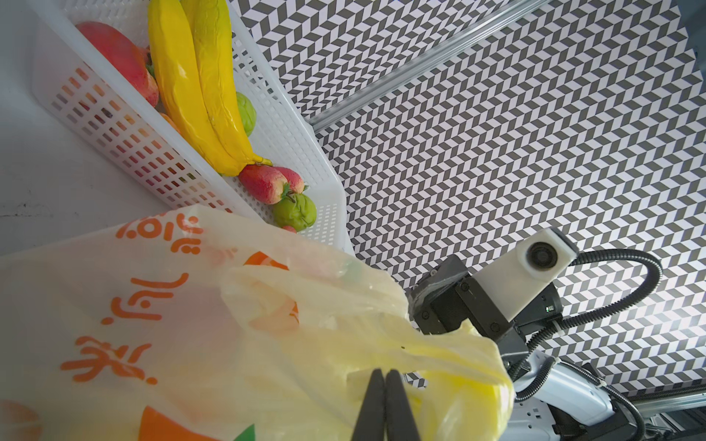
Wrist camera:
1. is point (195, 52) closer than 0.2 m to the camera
Nope.
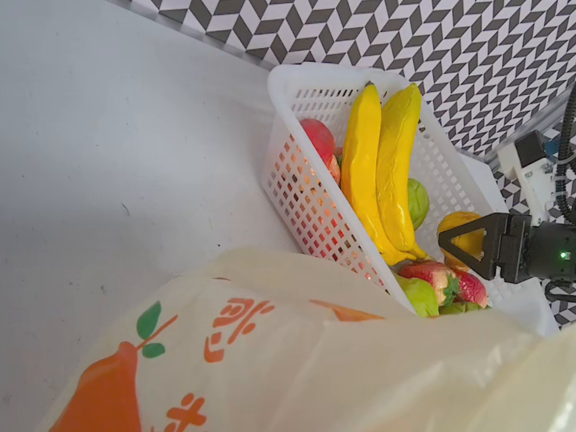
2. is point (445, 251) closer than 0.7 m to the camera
Yep.
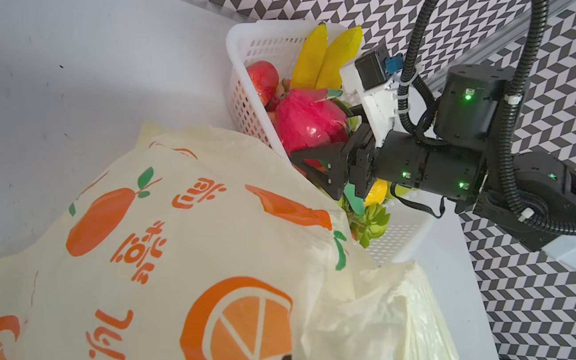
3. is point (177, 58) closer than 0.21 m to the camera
Nope.
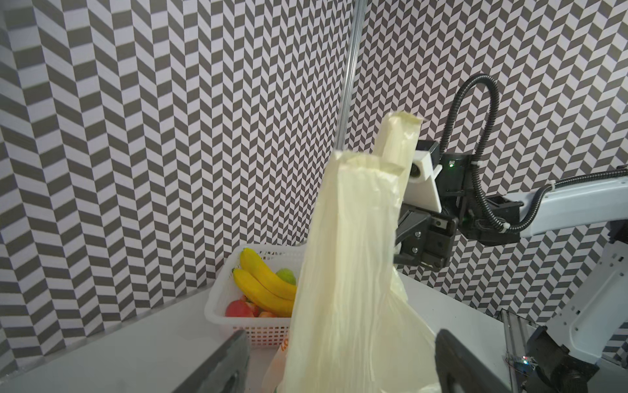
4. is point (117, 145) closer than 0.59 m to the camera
Yep.
